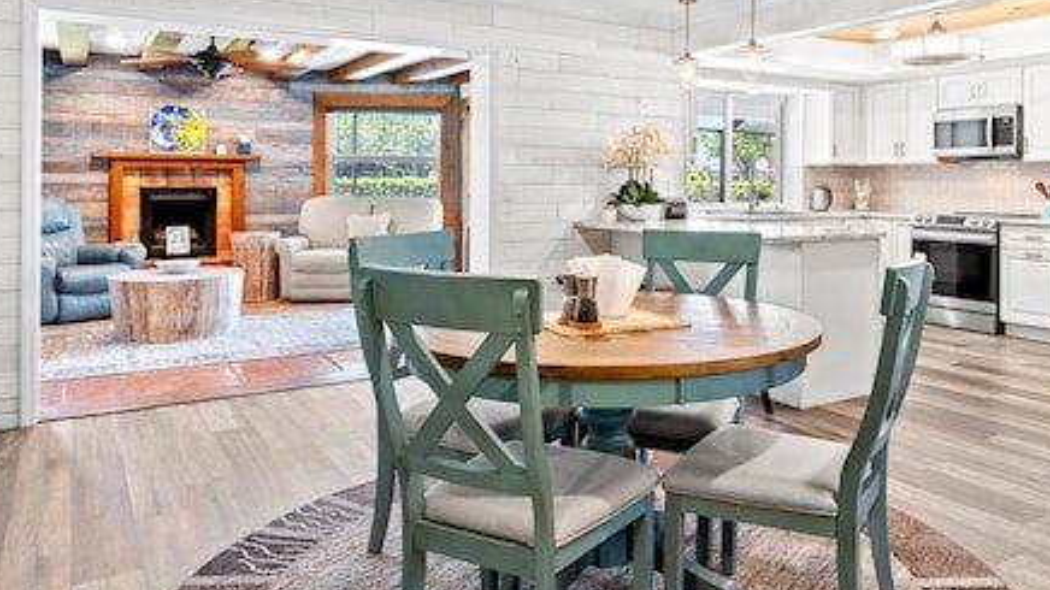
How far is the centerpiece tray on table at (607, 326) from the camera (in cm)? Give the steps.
Edge pixels: (544, 328), (677, 318)
True size ≈ 36.7 cm
Apparent size = √((677 − 544)² + (328 − 318)²) = 133 px
Focal length ≈ 880 px
Depth = focal length × true size / apparent size = 880 × 36.7 / 133 = 242.8 cm
